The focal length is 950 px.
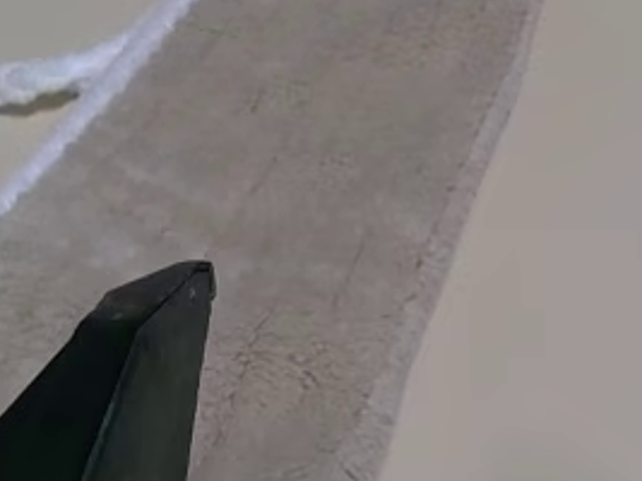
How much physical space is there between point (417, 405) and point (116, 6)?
0.196 meters

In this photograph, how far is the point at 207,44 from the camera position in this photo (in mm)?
307

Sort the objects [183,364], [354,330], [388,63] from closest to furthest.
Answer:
1. [183,364]
2. [354,330]
3. [388,63]

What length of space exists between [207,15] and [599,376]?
18.0 cm

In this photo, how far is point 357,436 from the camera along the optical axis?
0.675ft

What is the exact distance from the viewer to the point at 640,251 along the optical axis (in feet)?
0.799

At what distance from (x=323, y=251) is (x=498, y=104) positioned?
8.2 cm

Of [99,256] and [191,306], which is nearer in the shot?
[191,306]

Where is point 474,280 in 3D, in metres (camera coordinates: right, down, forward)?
(0.039, 0.010, 0.238)

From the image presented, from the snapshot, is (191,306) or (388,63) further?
(388,63)

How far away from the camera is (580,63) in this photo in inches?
11.87

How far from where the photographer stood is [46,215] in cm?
26.1

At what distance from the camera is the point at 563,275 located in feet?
0.783

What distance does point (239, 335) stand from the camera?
22.2cm

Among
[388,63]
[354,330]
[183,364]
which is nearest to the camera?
[183,364]

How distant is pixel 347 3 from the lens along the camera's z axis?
12.67 inches

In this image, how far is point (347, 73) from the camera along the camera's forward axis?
0.962ft

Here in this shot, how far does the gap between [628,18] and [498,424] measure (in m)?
0.175

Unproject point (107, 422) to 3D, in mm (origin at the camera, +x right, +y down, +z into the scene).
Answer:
(-18, 16, 84)

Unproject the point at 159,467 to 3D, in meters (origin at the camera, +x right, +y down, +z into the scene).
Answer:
(-0.016, 0.023, 0.098)

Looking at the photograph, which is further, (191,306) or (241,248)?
(241,248)

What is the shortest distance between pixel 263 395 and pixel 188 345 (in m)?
0.102

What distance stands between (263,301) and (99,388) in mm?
140
